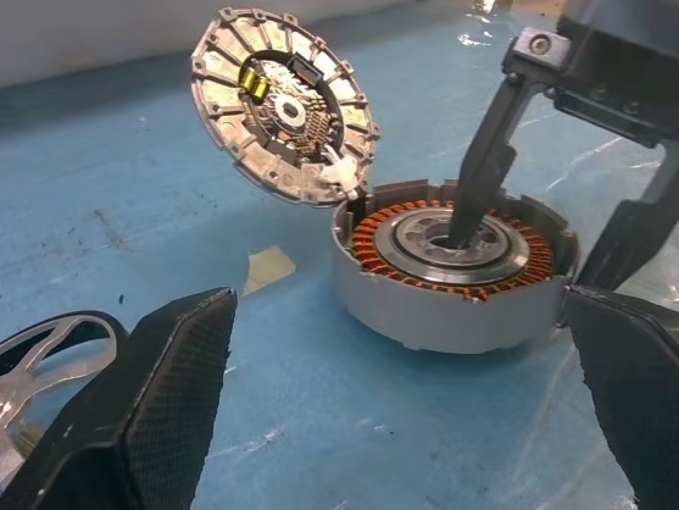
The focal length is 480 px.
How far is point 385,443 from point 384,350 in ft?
0.131

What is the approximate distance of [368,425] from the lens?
6.21 inches

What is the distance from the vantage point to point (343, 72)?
234 millimetres

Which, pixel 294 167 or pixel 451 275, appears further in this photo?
pixel 294 167

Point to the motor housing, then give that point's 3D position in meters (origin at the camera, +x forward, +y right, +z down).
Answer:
(451, 283), at (0.169, 0.040, 0.010)

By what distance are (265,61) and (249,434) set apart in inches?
6.28

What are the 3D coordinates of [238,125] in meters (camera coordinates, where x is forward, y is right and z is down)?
(0.201, -0.042, -0.054)

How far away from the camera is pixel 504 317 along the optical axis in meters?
0.159

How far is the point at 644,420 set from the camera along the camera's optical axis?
74 millimetres

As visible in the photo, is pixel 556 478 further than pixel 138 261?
No

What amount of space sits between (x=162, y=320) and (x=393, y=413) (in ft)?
0.337

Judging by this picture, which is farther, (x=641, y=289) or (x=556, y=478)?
(x=641, y=289)

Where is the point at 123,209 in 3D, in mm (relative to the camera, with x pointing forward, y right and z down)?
(291, -131, -27)

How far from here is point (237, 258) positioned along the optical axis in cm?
24.0

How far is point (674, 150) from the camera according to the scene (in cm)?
14.4

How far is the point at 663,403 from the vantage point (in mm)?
68

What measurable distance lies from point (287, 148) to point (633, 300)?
6.21 inches

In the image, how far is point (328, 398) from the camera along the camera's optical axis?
16.8 centimetres
